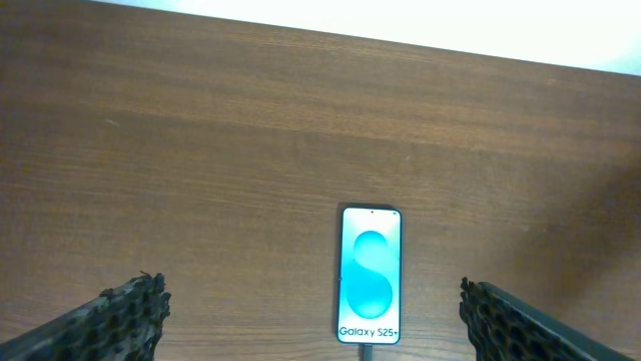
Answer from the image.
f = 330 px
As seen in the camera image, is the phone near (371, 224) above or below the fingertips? above
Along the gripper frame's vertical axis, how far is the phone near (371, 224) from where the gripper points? down by 15.3 centimeters
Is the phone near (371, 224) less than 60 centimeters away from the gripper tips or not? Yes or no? yes
